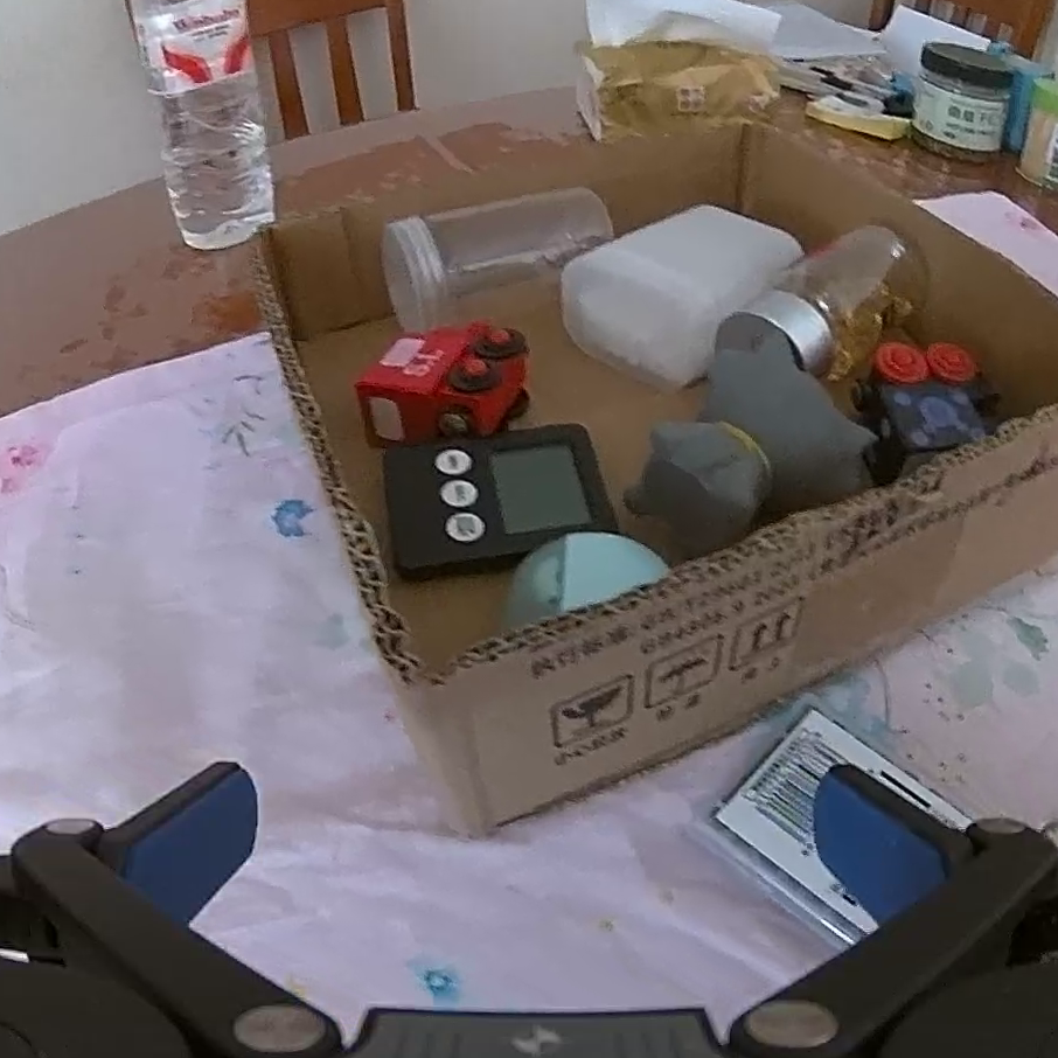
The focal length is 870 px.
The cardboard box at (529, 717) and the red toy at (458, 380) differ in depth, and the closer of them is the cardboard box.
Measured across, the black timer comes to seven centimetres.
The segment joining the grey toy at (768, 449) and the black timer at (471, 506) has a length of nine centimetres.
